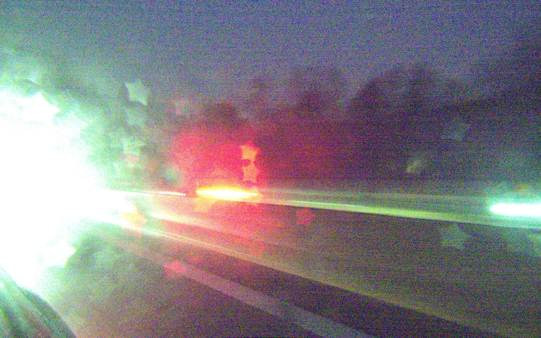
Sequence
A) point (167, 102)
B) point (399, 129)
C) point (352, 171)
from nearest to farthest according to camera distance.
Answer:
1. point (167, 102)
2. point (352, 171)
3. point (399, 129)

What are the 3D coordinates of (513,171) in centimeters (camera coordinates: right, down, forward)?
(2025, 30, 2301)

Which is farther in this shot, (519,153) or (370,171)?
(370,171)

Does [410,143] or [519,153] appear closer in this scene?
[519,153]

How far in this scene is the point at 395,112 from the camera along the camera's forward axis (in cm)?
3280

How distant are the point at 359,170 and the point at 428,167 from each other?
268 inches

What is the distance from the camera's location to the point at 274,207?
12630 millimetres

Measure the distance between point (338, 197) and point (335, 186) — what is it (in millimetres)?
1336

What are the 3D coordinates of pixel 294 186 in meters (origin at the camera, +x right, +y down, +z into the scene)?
(3.40, 2.16, 33.76)

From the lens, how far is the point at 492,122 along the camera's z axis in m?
25.9

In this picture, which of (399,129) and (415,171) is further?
(399,129)

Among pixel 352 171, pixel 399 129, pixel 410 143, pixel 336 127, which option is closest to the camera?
pixel 410 143

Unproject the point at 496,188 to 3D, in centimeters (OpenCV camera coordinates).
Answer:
(1745, 152, 2127)

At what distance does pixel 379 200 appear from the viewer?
26208 mm

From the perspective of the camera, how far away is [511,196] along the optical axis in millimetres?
20470

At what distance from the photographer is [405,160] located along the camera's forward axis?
28.9 metres

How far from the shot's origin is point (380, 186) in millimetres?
26983

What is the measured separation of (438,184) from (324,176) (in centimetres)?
1278

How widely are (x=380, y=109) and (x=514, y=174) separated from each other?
626 inches

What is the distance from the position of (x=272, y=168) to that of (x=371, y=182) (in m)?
15.5

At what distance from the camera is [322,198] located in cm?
3016

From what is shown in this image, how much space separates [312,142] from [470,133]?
80.7 ft

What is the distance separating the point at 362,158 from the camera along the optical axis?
105ft
